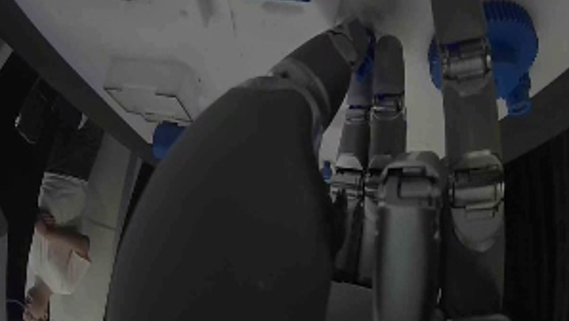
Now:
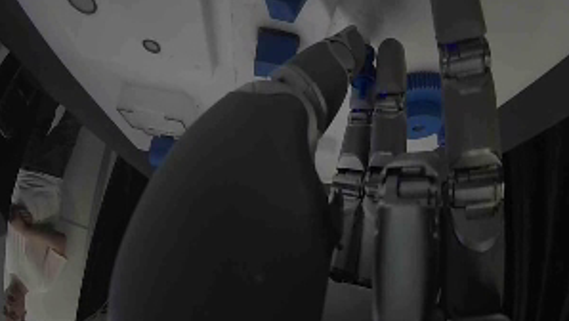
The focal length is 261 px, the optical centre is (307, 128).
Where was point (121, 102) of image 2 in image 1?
[110, 79]
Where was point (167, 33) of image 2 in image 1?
out of view
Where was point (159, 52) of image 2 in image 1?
out of view
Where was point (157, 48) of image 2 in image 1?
out of view
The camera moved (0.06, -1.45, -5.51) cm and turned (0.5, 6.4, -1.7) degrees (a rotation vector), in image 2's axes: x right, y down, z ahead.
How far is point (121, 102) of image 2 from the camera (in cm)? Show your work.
Match in image 1: (110, 79)
Lens distortion: too large to triangulate
Estimated depth ≈ 20.2 cm
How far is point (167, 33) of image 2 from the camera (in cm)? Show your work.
Match in image 1: out of view, so can't triangulate
Estimated depth ≈ 13.9 cm
